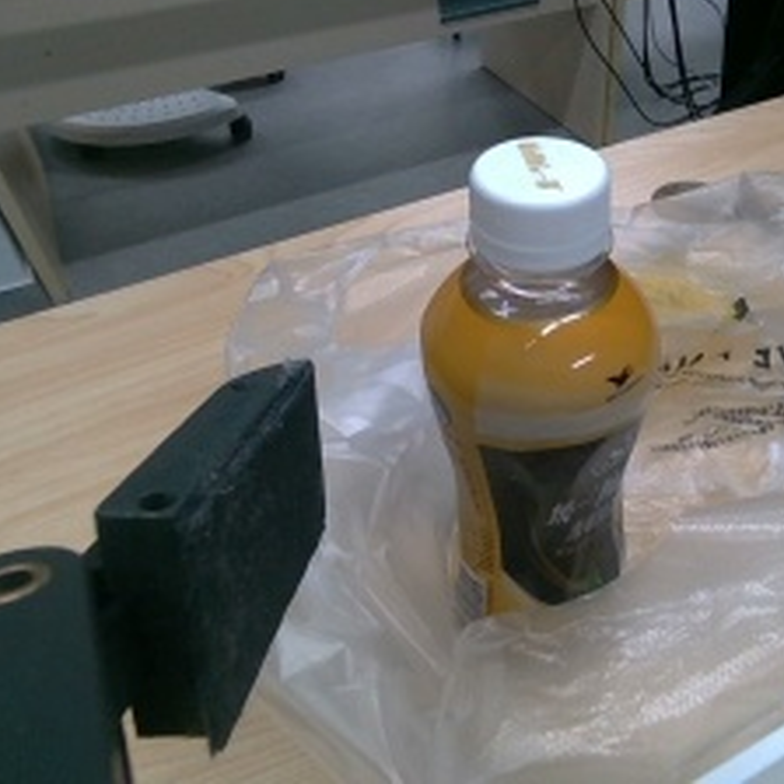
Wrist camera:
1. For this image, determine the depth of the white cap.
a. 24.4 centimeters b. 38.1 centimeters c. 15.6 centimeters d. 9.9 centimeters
c
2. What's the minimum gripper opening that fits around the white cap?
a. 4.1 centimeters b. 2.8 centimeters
b
